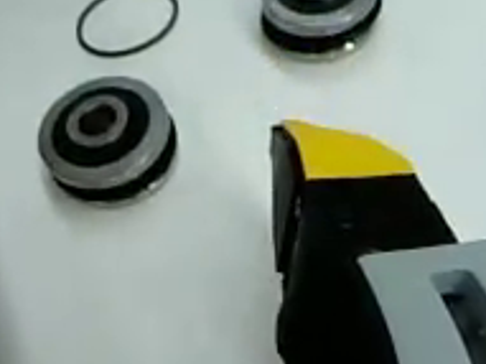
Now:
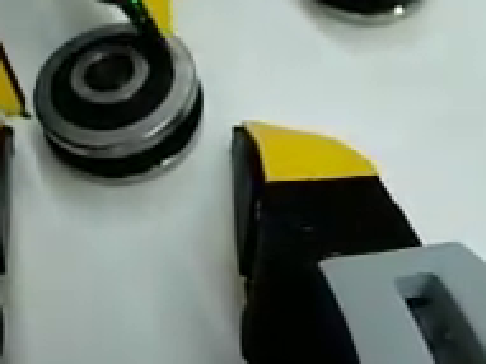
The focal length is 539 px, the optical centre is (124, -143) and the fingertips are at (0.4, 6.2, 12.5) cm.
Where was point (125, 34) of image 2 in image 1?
[109, 87]
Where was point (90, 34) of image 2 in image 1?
[81, 88]
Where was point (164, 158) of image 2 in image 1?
[149, 183]
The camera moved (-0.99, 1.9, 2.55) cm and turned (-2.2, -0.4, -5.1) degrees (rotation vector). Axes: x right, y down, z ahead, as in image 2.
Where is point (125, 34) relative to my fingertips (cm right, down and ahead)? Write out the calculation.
Same point in image 1: (109, 87)
Lens distortion: too large to triangulate
Depth ~ 13.9 cm
Right of the camera = (x - centre x) * depth / focal length = (125 - 124) * 13.9 / 539 = 0.0 cm
Down from the camera = (y - centre y) * depth / focal length = (34 - (-143)) * 13.9 / 539 = 4.6 cm
From the fingertips = (right, down, depth) - fingertips = (0.0, 4.6, 13.9) - (0.4, 6.2, 12.5) = (-0.4, -1.6, 1.4) cm
Between the fingers? maybe
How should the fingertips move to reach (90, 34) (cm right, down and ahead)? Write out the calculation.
Same point in image 1: (81, 88)
Lens distortion: too large to triangulate
Depth ~ 14.1 cm
Right of the camera ~ -0.9 cm
Down from the camera ~ 4.8 cm
From the fingertips = (right, down, depth) - fingertips = (-0.9, 4.8, 14.1) - (0.4, 6.2, 12.5) = (-1.3, -1.4, 1.6) cm
Between the fingers? no
